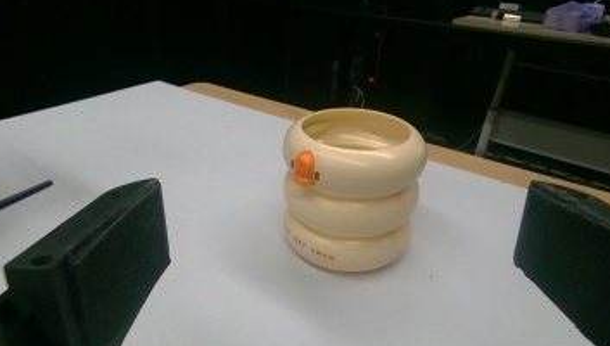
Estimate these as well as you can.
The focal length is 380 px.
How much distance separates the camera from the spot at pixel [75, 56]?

Roughly 123 cm.

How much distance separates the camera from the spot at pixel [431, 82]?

Roughly 166 cm.

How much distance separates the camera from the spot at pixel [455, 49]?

Roughly 167 cm.

